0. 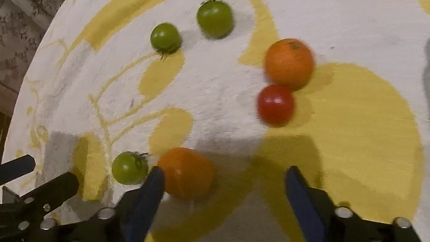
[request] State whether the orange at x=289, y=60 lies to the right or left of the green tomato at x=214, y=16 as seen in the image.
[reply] right
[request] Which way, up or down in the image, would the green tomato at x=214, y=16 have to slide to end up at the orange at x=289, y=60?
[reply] down
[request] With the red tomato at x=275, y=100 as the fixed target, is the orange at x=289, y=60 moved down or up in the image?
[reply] down
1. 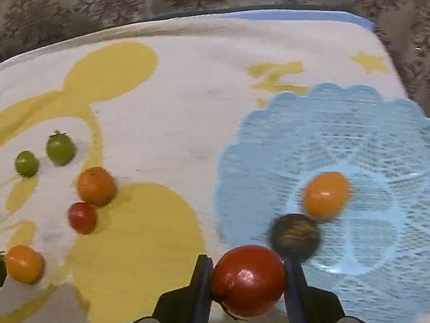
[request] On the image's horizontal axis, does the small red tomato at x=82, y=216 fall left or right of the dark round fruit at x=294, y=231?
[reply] left
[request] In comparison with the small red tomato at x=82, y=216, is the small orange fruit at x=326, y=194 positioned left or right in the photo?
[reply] right
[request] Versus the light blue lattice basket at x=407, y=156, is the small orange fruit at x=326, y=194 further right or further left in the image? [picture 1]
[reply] left
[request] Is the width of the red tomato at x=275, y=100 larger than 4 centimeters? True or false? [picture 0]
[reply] false
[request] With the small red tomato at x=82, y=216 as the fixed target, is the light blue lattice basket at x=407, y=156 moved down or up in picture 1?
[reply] down
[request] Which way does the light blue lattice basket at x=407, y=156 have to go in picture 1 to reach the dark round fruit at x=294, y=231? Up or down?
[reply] down
